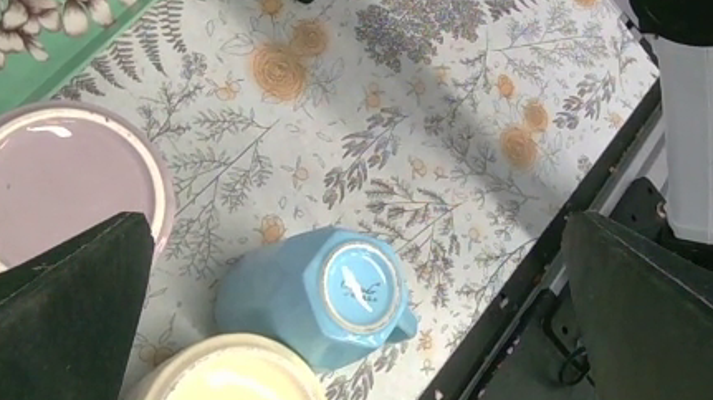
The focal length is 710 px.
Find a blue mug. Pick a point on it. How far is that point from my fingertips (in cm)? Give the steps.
Where the fingertips would meet: at (361, 218), depth: about 14.9 cm
Blue mug: at (313, 293), depth: about 35.5 cm
Forward = object depth - fingertip depth = 35.5 - 14.9 = 20.6 cm
Right of the fingertips: about -2.7 cm
Down from the fingertips: about 6.4 cm
Total distance = sqrt(forward^2 + right^2 + down^2) = sqrt(20.6^2 + (-2.7)^2 + 6.4^2) = 21.7 cm
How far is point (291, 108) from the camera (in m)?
0.511
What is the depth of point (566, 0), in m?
0.710
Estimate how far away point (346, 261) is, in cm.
36.8
